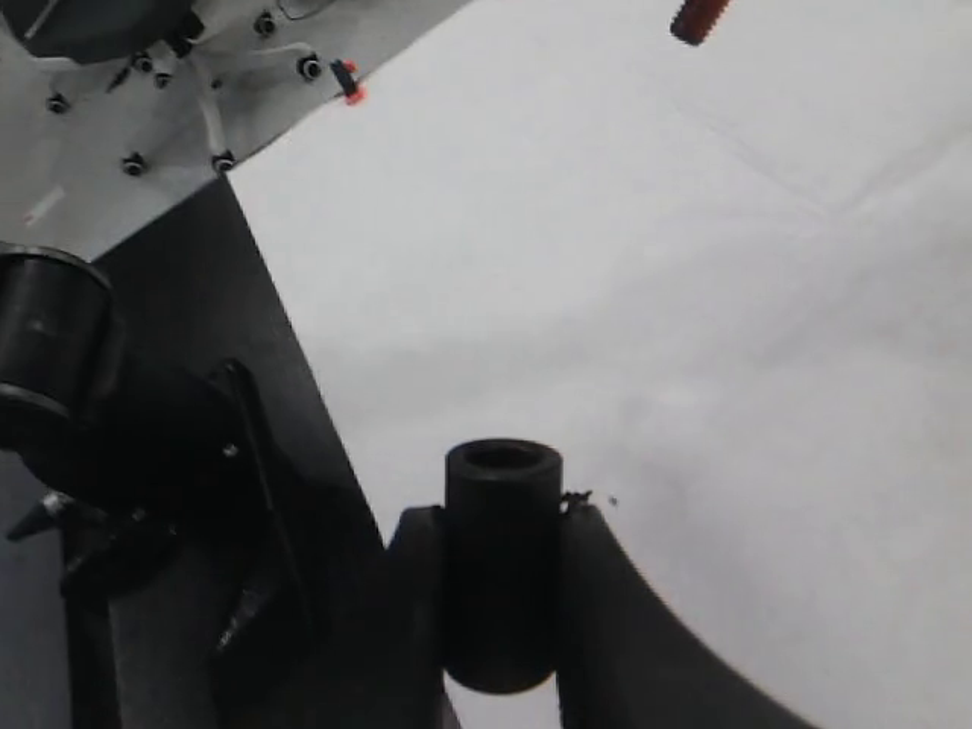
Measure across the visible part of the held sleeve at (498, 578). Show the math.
Real size ~ 3.6 cm
Opposite edges: (494, 693), (505, 440)
Apparent size = sqrt((505 - 494)**2 + (693 - 440)**2) = 253 px
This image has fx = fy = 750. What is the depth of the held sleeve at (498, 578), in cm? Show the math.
Distance = focal length * real size / apparent size = 750 * 3.6 / 253 = 10.7 cm
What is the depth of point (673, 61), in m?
0.528
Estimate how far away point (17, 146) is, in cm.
270.3
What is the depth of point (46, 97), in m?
2.788
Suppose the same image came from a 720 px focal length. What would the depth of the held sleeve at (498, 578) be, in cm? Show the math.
Distance = focal length * real size / apparent size = 720 * 3.6 / 253 = 10.2 cm
